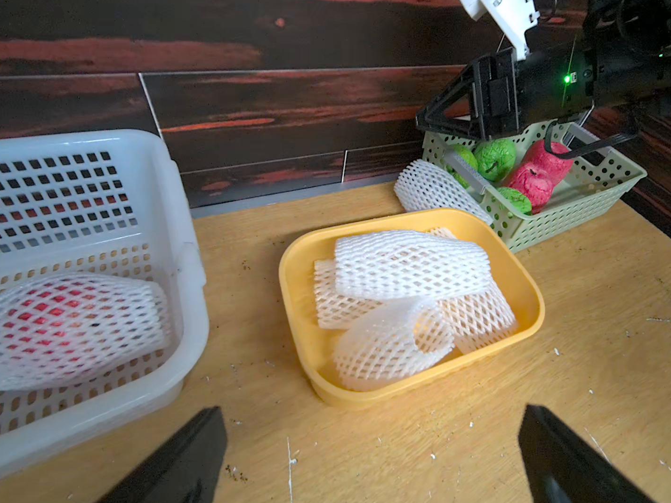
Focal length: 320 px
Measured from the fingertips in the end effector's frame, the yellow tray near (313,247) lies 2.1 inches to the left, 2.3 inches down and 8.7 inches forward.
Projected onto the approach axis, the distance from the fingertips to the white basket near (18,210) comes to 8.3 inches.
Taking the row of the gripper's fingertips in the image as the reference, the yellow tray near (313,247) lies above it.
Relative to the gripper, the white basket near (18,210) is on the left.
